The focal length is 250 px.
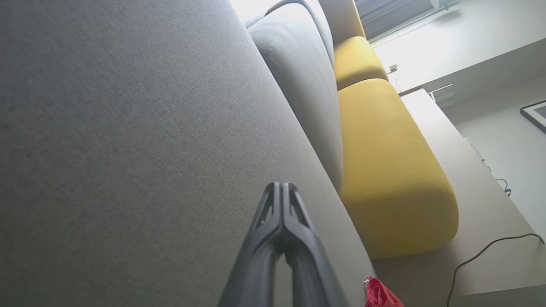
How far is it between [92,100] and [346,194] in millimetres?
850

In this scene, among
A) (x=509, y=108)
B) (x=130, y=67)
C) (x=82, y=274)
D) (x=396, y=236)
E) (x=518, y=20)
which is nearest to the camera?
(x=82, y=274)

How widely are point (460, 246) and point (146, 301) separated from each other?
1.06 m

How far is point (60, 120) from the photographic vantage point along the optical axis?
13.5 cm

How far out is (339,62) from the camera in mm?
2111

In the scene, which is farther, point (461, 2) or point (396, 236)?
point (461, 2)

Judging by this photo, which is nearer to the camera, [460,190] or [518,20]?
[460,190]

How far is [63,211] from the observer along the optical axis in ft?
0.41

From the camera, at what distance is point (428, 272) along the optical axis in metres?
0.83

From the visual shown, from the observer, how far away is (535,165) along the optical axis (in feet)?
3.79

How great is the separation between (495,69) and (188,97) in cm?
225.5

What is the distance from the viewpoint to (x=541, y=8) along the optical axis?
1.83m

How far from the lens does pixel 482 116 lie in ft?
5.28

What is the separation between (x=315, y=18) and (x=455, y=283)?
162.8cm

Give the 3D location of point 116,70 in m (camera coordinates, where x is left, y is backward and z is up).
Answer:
(0.106, -0.172, 0.056)

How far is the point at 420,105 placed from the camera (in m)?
1.66

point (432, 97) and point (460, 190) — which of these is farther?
point (432, 97)

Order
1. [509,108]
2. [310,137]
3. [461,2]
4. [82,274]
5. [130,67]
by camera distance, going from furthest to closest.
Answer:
[461,2]
[509,108]
[310,137]
[130,67]
[82,274]

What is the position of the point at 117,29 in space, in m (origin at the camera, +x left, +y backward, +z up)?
(0.113, -0.185, 0.090)

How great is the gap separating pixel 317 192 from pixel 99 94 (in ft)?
1.13

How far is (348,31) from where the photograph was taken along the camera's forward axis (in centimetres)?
260.0

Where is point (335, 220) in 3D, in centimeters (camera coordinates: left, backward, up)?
(-12.1, -46.6, -13.0)

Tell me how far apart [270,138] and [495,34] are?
250.2 centimetres
